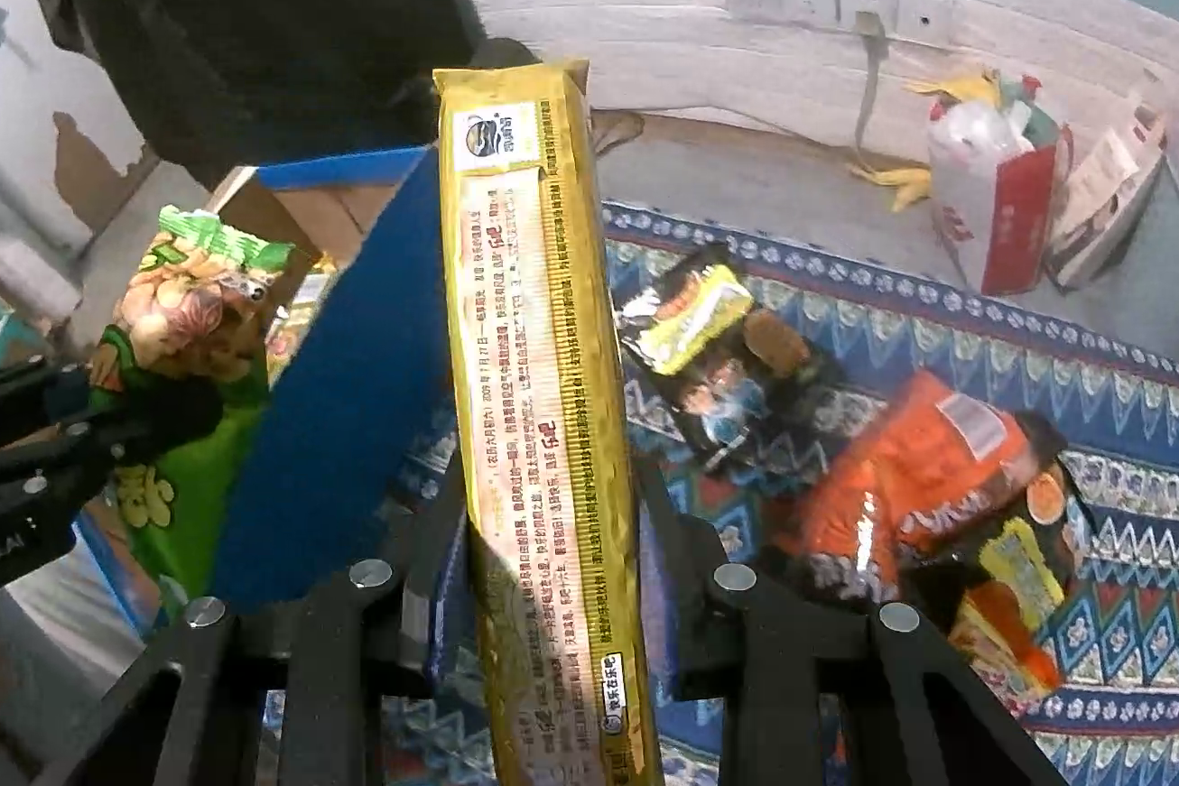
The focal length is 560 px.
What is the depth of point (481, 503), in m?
0.095
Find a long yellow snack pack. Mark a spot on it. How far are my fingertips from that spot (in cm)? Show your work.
Where the fingertips would meet: at (558, 486), depth ≈ 12.9 cm
Long yellow snack pack: at (529, 312), depth ≈ 10.4 cm
Forward = object depth - fingertip depth = 10.4 - 12.9 = -2.5 cm
Right of the fingertips ≈ -0.6 cm
Down from the fingertips ≈ -4.0 cm
Distance = √(forward² + right² + down²) = √((-2.5)² + (-0.6)² + (-4.0)²) = 4.8 cm
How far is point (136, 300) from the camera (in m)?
0.132
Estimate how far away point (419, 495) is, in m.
0.292
